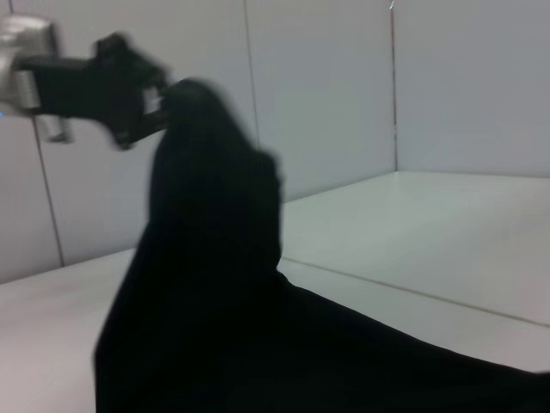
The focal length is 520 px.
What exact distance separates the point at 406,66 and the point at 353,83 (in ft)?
0.477

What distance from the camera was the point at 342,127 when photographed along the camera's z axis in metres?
1.119

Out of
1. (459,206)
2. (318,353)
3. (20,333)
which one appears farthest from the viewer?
(459,206)

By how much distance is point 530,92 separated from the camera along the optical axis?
986 mm

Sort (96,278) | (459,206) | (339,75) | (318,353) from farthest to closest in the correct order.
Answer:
(339,75), (459,206), (96,278), (318,353)

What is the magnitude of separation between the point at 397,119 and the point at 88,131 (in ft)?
2.372

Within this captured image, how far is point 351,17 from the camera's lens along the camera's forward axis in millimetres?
1078

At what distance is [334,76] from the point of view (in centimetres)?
107.7

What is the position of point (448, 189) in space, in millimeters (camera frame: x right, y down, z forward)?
(327, -35, 1023)

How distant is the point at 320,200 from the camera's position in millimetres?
1033

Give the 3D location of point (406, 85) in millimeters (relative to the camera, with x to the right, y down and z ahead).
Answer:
(284, -277, 1186)

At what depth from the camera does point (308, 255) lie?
0.699 m

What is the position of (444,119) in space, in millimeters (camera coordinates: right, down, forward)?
(356, -192, 1137)

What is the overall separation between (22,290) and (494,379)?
0.575m

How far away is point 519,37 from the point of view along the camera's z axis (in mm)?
975

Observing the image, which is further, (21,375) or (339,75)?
(339,75)

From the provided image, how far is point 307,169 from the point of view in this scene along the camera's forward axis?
107.2 centimetres

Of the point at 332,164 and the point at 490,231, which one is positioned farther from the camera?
the point at 332,164

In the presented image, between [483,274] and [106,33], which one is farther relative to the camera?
[106,33]

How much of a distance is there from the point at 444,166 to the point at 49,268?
32.68 inches

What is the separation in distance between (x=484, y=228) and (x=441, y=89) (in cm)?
48.0

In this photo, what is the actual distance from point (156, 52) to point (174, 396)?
0.586 metres

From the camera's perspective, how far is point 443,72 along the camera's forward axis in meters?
1.111
